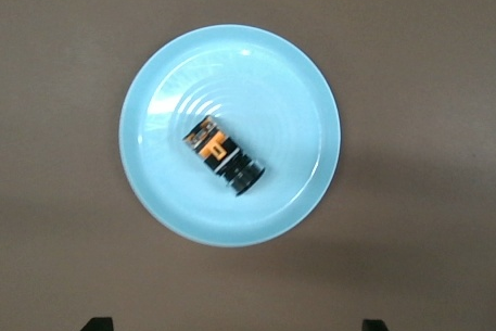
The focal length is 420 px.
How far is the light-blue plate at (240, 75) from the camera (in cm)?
35.7
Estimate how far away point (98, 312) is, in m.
0.391
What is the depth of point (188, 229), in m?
0.367
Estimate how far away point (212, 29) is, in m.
0.345
